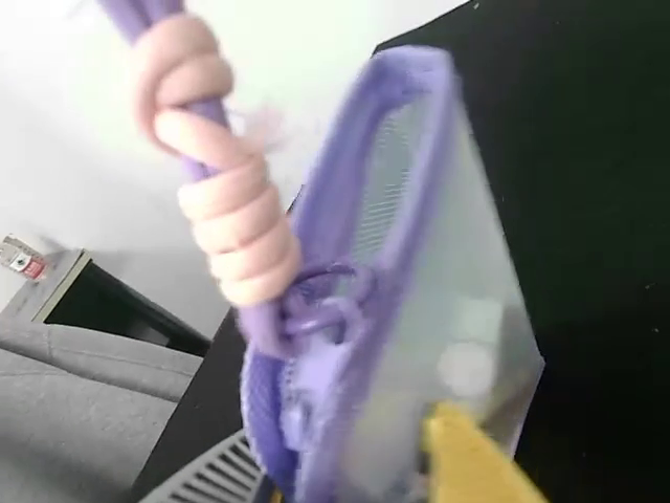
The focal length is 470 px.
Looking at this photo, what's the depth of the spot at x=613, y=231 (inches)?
About 10.2in.
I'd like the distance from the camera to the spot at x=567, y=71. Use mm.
About 343mm.
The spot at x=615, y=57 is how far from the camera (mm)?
About 320mm.
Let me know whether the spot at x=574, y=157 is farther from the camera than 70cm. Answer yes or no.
No.
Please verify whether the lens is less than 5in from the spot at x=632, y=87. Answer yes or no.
No.
